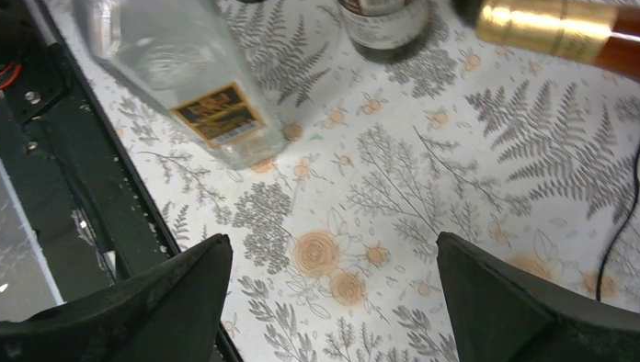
- viewer distance to the spot at pixel [371, 325] (centimetres): 33.0
- the spot at pixel [637, 17] observed depth (centimetres): 18.5
- farther object (the spot at pixel [466, 70] | the spot at pixel [493, 318]): spot at pixel [466, 70]
- the spot at pixel [45, 198] z-depth (centimetres): 43.3
- spatial distance the spot at pixel [493, 318] to the spot at pixel [258, 334] (centimetres): 29.5
- straight-line distance the spot at pixel [371, 325] to the spot at pixel [637, 17] (centimetres): 27.1
- the spot at pixel [466, 70] to the spot at pixel [312, 76] dist (centimetres): 14.3
